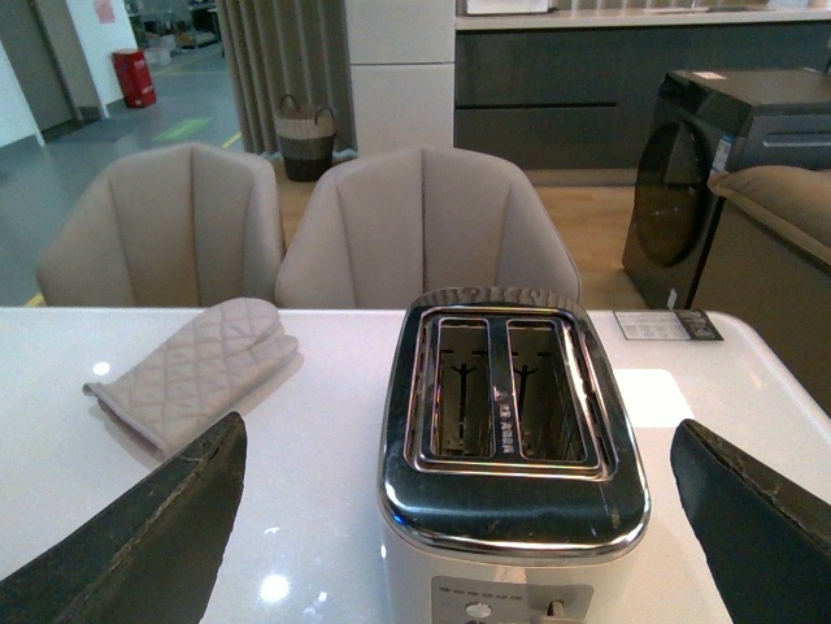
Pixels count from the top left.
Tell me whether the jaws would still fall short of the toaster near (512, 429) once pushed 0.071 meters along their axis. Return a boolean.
True
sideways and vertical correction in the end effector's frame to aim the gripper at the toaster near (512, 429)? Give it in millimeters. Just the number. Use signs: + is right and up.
[50, -148]
